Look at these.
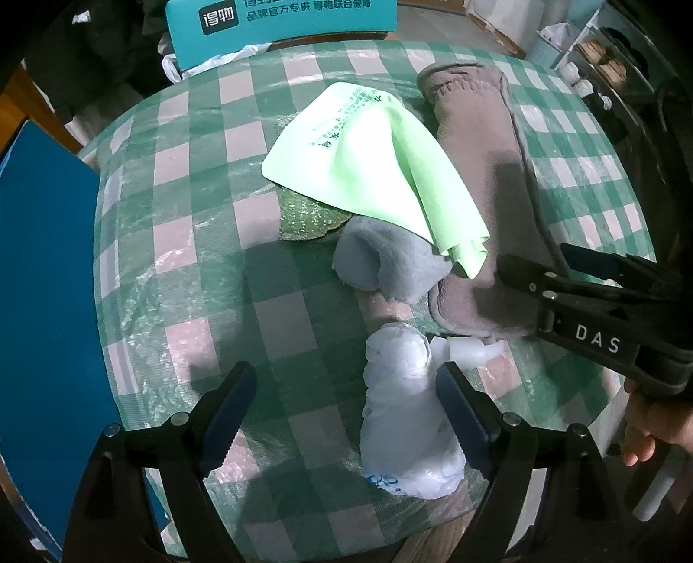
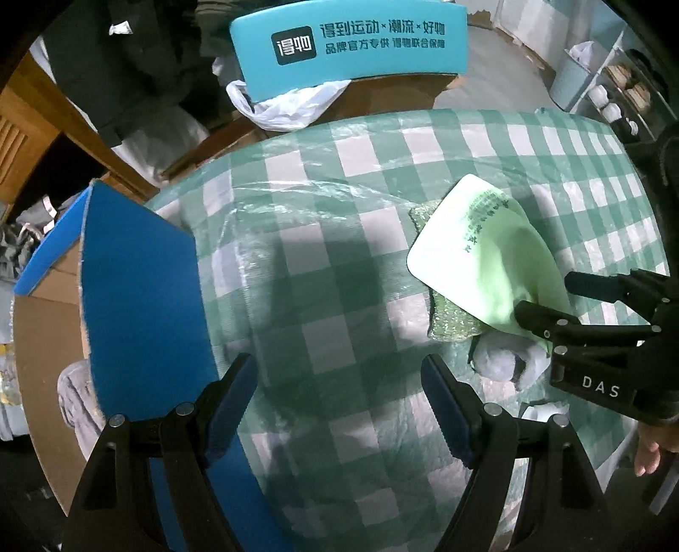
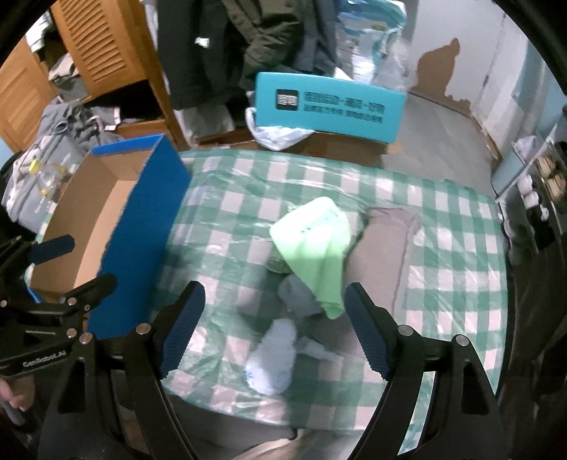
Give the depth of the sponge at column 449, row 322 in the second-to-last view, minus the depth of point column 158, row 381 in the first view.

5.0 cm

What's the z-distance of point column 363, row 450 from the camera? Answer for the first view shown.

~11.0 cm

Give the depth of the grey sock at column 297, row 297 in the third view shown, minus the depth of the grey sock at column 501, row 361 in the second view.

9.9 cm

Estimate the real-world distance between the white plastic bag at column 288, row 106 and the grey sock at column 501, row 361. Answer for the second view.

~37.3 cm

